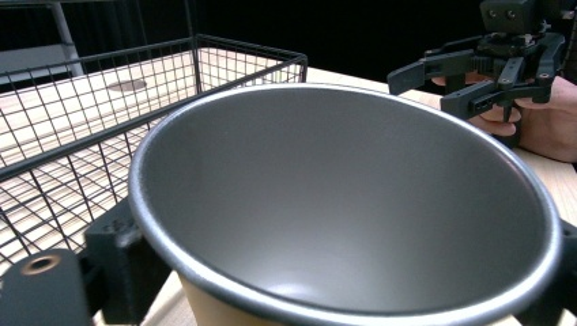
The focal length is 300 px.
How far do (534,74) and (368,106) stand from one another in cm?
22.1

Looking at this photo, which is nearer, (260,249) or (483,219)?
(483,219)

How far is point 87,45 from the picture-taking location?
201.6 cm

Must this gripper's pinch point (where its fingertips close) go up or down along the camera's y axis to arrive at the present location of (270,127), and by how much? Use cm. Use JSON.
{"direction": "up", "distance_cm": 2.0}

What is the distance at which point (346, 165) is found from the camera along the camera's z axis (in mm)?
111

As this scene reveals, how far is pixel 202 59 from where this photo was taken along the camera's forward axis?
54.2 cm

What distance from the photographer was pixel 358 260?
0.364ft

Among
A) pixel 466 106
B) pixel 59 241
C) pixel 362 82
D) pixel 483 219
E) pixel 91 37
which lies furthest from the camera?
pixel 91 37

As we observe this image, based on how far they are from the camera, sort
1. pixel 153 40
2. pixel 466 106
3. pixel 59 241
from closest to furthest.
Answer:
1. pixel 59 241
2. pixel 466 106
3. pixel 153 40

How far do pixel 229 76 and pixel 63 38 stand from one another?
1708mm

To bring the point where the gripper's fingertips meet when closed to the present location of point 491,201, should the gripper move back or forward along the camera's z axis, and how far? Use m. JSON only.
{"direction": "back", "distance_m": 0.037}

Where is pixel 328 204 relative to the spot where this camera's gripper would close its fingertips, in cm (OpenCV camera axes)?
(0.6, 0.9, 0.2)

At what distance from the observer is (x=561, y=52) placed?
0.762 feet

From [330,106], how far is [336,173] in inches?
1.00

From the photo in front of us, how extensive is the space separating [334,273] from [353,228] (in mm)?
20

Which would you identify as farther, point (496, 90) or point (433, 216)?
point (496, 90)

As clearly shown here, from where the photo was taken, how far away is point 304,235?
0.119 m

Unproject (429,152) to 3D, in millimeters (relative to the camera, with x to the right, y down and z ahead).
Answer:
(45, -3, 95)

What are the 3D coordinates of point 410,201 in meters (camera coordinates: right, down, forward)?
(0.041, 0.013, 0.099)

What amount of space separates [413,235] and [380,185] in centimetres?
2.0

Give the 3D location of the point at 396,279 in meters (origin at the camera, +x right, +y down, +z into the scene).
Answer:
(0.036, 0.039, 0.098)

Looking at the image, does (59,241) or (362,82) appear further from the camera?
(362,82)

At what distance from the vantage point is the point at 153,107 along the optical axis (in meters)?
0.350

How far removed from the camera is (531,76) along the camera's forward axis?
0.775 ft

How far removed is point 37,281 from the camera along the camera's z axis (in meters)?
0.055

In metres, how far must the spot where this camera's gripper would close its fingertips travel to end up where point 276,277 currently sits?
0.041

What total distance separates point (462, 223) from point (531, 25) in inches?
9.87
